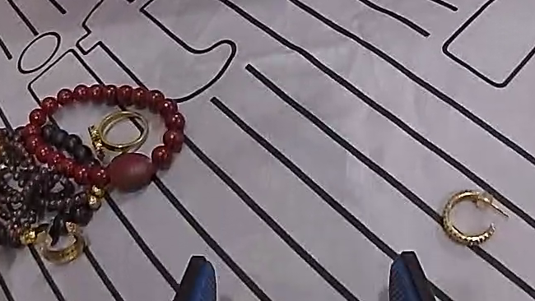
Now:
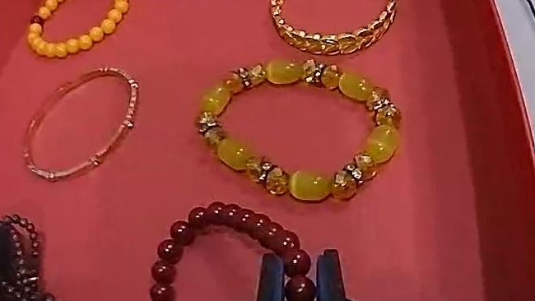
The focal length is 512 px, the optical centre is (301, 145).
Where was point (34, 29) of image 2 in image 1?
out of view
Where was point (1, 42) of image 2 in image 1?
out of view
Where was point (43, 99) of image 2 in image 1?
out of view
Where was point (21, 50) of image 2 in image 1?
out of view
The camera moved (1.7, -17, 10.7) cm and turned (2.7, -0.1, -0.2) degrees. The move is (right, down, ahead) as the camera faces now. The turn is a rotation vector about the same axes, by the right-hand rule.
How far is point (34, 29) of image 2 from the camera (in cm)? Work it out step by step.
In image 1: out of view, so can't triangulate
Depth by eye ≈ 25.1 cm
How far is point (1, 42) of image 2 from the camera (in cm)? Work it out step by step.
In image 1: out of view, so can't triangulate
Depth by eye ≈ 24.1 cm
